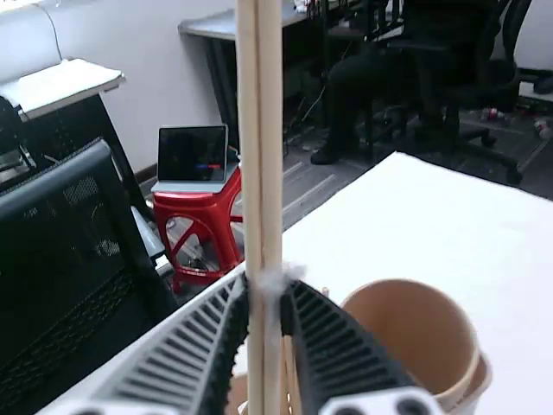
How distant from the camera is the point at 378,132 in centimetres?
212.2

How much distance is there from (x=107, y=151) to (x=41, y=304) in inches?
10.37

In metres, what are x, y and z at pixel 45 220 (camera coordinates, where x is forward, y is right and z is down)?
(0.444, -0.263, 0.014)

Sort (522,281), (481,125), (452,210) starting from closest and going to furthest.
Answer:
1. (522,281)
2. (452,210)
3. (481,125)

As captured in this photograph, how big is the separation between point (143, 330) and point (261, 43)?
75.5cm

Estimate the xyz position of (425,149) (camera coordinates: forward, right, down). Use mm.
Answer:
(2026, 770, -306)

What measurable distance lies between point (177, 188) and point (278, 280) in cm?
121.1

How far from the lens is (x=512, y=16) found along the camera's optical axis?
1.48m

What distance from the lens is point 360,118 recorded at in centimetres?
212.5

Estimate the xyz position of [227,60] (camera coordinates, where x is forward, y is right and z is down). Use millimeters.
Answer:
(1988, -251, -753)

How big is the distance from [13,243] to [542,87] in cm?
252.4

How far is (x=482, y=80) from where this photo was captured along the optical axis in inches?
61.25

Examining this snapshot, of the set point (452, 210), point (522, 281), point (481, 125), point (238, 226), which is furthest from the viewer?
point (481, 125)

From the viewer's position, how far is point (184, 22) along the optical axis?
6.614ft

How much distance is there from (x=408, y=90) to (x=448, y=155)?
0.46 meters

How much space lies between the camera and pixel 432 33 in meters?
1.54

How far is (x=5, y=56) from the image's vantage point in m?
1.61

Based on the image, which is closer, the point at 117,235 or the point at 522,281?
the point at 522,281

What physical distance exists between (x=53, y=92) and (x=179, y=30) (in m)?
0.84

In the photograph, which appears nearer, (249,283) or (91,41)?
(249,283)

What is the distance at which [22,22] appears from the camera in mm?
1614

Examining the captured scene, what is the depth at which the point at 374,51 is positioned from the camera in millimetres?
1675

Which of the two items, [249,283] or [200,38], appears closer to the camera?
[249,283]
